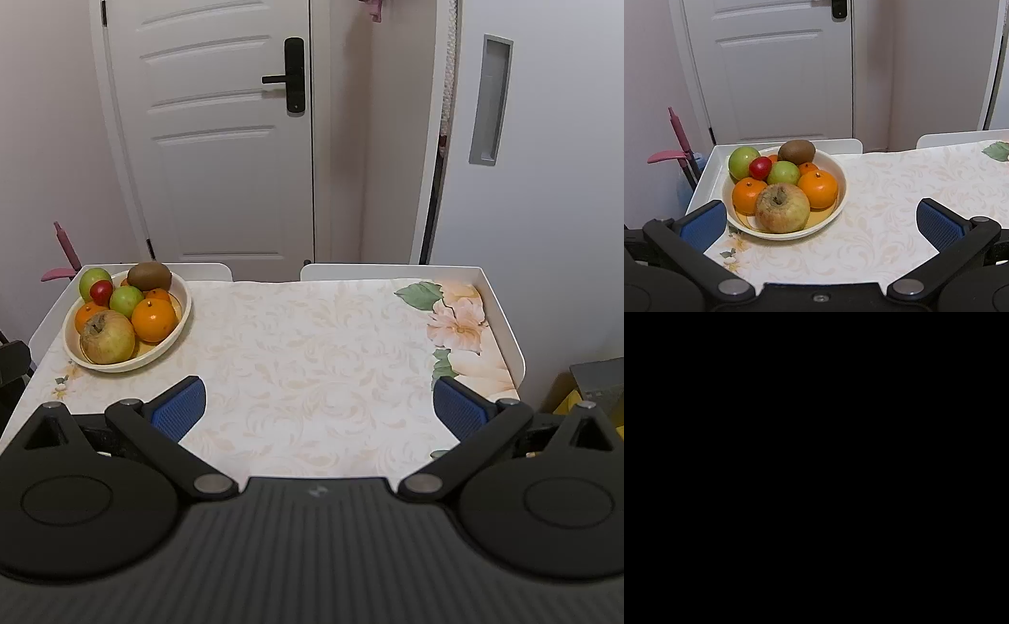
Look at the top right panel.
Q1. How far are the small red fruit at (x=761, y=167) and the brownish apple at (x=783, y=208) from each other? I need it in millimeters.
A1. 87

Q2. Depth-wise, which is further back, the white door at (x=770, y=0) or the cream bowl at (x=837, y=205)?
A2. white door

Q3. Tell me the distance from the viewpoint to the small red fruit at (x=761, y=167). I need it in millimeters.
A3. 424

Q4. is pixel (x=705, y=50) further away than 2000 mm from cam
Write 1 for yes and 0 for no.
A4. 0

